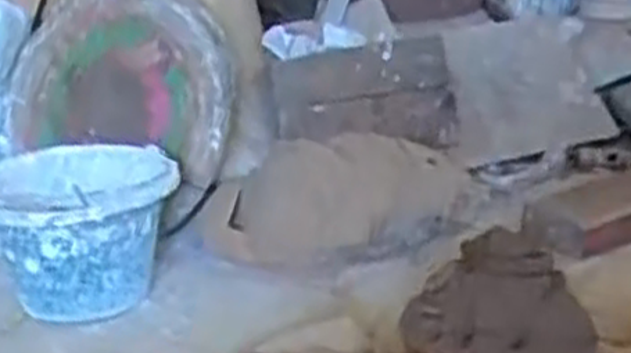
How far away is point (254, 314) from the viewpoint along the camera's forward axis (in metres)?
1.212

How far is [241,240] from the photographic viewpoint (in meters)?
1.375

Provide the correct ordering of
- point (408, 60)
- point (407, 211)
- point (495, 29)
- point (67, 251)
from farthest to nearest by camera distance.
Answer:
point (495, 29) → point (408, 60) → point (407, 211) → point (67, 251)

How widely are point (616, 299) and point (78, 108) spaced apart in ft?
2.562

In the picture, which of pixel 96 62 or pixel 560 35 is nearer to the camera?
pixel 96 62

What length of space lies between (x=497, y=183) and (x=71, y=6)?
0.680 metres

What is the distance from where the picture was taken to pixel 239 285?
51.00 inches

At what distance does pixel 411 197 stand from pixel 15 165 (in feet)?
1.704

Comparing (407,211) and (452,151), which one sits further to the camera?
(452,151)

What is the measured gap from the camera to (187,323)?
1.234 metres

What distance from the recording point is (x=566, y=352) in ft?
3.180

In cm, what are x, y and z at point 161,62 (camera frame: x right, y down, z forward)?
(-21.1, -15.6, 141.6)

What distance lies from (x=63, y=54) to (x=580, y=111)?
838 millimetres

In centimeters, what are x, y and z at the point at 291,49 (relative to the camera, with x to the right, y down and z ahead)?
(-3.8, -20.4, 165.7)

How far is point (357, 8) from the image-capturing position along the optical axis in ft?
5.730

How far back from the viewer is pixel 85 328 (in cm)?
121.2

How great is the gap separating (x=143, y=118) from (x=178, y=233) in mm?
168

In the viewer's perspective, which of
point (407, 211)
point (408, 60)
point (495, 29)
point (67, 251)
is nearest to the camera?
point (67, 251)

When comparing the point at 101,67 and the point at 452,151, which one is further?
the point at 452,151

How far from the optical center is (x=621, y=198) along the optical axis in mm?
1355

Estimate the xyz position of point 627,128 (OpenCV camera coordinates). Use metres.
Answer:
(0.516, -0.080, 1.726)

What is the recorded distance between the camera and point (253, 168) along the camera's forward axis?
4.968 ft

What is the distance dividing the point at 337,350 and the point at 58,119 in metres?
0.667
